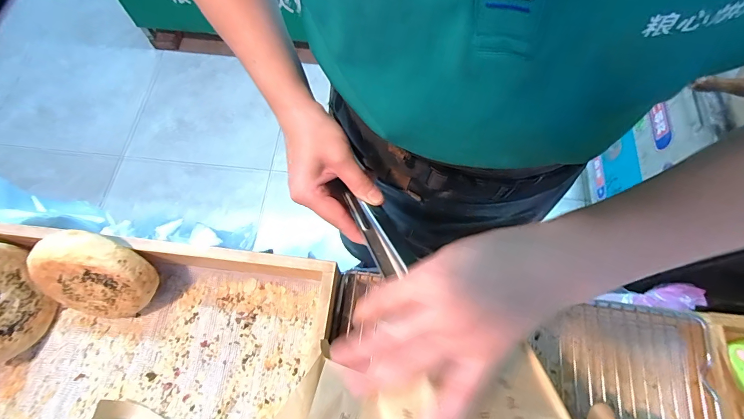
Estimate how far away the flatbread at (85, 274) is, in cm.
39.1
